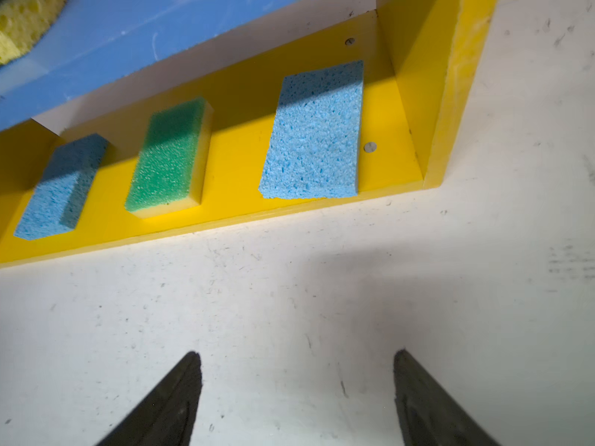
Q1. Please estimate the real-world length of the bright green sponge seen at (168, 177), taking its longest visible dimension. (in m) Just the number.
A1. 0.113

